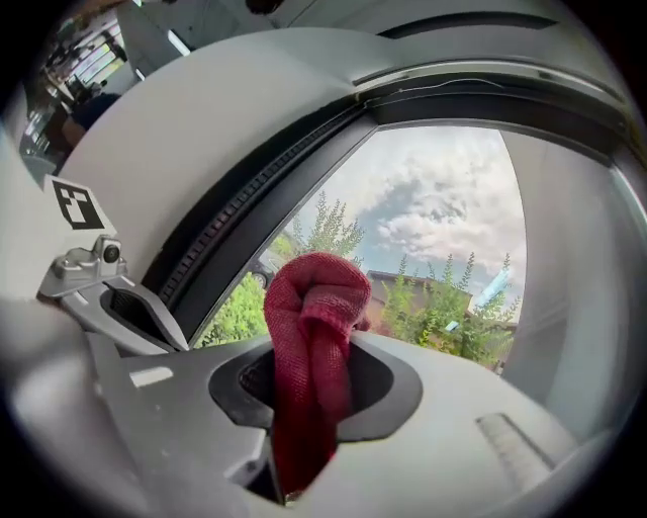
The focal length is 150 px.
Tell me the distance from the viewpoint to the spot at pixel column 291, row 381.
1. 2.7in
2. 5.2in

1.

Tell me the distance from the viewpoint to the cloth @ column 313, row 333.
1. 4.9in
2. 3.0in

2.

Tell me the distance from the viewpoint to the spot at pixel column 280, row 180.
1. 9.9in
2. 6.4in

1.

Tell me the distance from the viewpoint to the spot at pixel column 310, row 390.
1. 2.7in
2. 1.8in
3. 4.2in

1.

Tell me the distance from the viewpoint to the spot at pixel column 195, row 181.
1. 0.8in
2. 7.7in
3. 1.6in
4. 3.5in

2.

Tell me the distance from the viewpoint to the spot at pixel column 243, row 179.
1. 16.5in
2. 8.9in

2.

